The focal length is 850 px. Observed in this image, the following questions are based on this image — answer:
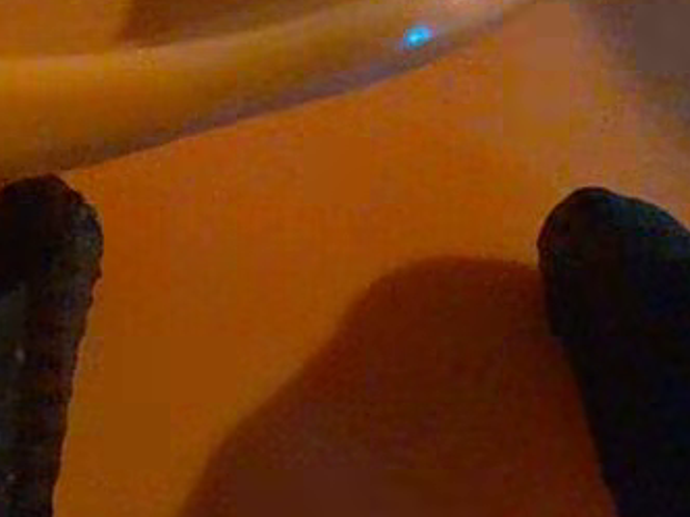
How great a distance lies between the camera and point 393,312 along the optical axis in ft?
0.336

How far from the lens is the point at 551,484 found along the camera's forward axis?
99 millimetres

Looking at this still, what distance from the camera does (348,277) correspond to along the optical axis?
103 millimetres

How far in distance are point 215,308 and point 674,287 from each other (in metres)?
0.049

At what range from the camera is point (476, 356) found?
0.102m

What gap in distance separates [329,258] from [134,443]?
3.1cm

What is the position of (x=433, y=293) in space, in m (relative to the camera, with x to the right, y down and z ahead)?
(0.010, 0.004, 0.104)

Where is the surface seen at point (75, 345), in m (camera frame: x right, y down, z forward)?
(-0.027, 0.009, 0.085)

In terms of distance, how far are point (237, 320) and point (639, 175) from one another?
55mm

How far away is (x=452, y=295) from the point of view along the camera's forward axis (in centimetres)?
10.4

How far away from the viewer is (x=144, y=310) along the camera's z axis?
9.8 centimetres

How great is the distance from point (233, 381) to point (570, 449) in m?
0.039

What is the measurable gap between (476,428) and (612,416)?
18mm

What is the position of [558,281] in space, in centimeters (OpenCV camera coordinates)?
(2.3, 0.2, 9.7)

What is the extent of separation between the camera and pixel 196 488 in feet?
0.299

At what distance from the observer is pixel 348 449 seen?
0.317 ft

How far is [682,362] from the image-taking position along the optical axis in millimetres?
78
